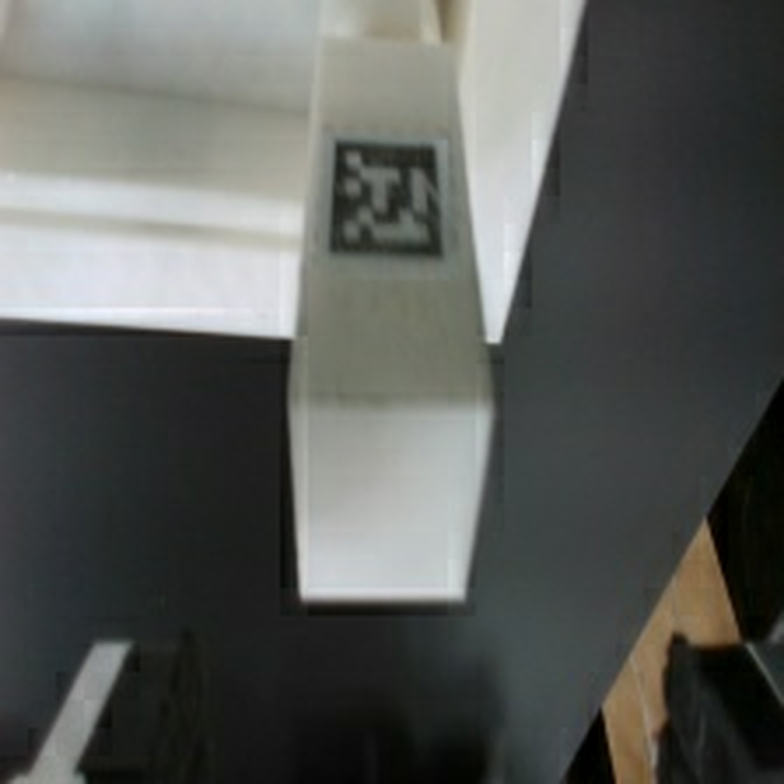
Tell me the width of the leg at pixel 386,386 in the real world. 3.0 cm
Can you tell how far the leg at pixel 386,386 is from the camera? 8.5 cm
